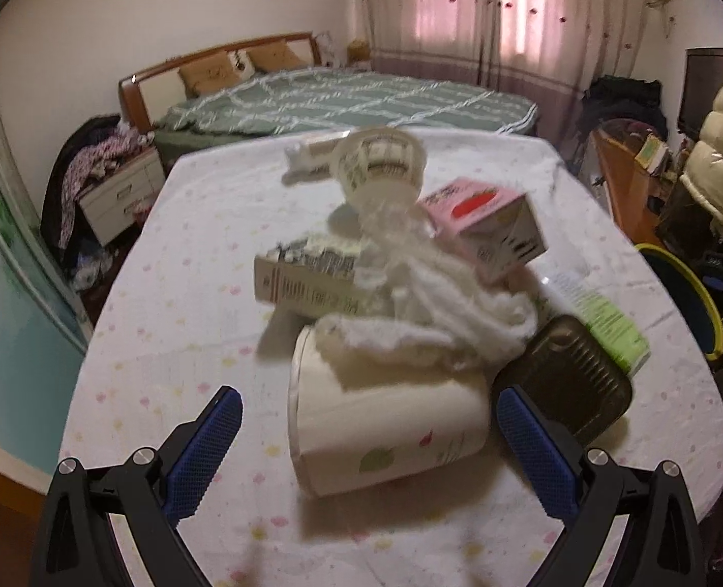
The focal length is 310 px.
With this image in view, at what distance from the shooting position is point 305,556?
0.113 m

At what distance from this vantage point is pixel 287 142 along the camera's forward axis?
1.353 ft

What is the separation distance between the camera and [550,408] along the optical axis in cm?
12.6

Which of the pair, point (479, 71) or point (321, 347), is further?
point (479, 71)

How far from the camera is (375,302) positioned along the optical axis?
0.545ft

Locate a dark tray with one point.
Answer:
[567,376]

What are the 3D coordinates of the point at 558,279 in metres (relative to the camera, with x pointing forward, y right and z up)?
(0.169, 0.123, 0.010)

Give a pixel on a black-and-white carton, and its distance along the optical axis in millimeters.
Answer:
(307, 280), 180 millimeters

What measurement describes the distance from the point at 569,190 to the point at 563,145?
2672 millimetres

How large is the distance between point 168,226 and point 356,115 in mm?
1114

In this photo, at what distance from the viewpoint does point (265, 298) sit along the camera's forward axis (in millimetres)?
193

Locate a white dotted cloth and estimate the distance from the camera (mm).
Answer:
(175, 285), 247 mm

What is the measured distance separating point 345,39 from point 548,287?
12.442 feet

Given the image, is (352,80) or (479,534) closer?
(479,534)

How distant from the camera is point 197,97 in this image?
161.9 cm

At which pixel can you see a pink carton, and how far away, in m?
[490,224], 0.158 m

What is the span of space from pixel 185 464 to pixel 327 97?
6.093 feet

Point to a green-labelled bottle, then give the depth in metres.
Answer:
(602, 320), 0.142 metres

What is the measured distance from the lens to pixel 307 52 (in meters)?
2.321

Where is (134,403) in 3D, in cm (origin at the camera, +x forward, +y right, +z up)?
(16.8, -16.1, -7.6)

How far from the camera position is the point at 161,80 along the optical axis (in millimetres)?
1446

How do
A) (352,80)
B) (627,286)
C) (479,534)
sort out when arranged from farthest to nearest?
(352,80) → (627,286) → (479,534)

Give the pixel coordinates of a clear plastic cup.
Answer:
(381,165)
